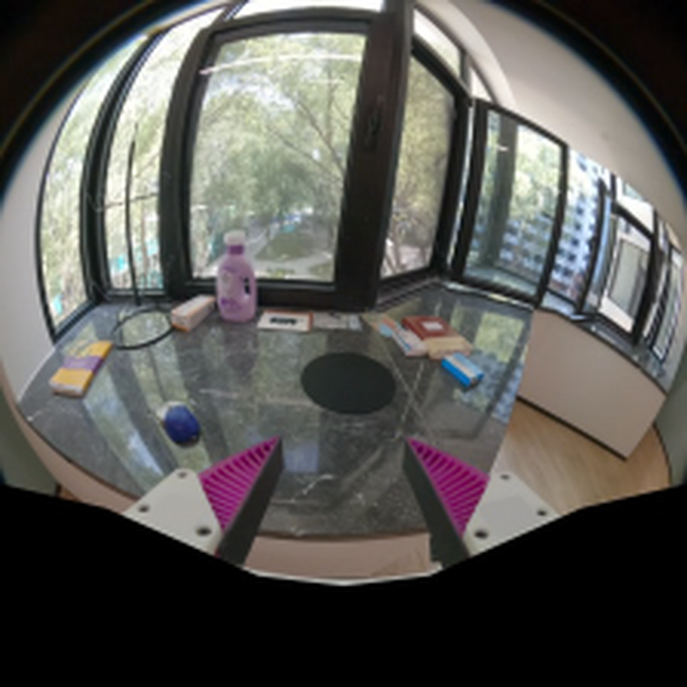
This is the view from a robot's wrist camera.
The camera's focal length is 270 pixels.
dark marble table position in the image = column 292, row 430
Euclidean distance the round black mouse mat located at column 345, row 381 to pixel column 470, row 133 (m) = 1.408
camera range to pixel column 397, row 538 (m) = 0.328
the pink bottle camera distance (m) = 0.722
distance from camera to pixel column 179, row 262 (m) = 0.772
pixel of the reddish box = column 421, row 329
